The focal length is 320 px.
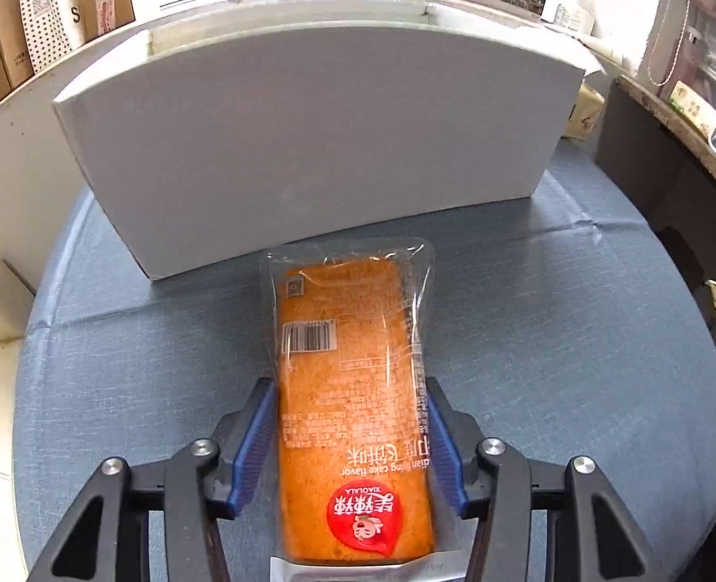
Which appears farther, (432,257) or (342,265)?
(432,257)

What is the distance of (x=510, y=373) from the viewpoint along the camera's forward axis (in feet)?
0.48

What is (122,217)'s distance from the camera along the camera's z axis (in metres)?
0.12

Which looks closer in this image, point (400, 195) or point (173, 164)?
point (173, 164)

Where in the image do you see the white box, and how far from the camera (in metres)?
[313, 148], 0.136 metres

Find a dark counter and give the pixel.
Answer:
[669, 190]

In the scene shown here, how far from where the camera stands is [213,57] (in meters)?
0.08

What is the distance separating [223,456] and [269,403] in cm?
3.1

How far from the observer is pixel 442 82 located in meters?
0.12

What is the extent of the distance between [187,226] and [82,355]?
0.330 feet

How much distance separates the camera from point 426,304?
0.540 feet

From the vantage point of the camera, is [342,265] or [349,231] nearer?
[342,265]

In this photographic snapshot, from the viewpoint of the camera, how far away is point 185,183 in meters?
0.12

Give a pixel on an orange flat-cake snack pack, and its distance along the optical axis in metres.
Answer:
(344, 316), 0.135 metres

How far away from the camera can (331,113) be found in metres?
0.12

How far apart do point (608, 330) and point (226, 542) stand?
0.24m

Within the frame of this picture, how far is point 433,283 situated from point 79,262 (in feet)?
0.79

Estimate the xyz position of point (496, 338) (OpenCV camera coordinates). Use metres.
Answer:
(0.073, 0.024, 0.156)

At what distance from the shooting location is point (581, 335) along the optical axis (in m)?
0.16

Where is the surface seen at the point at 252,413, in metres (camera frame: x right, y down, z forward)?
(-0.033, 0.038, 0.092)
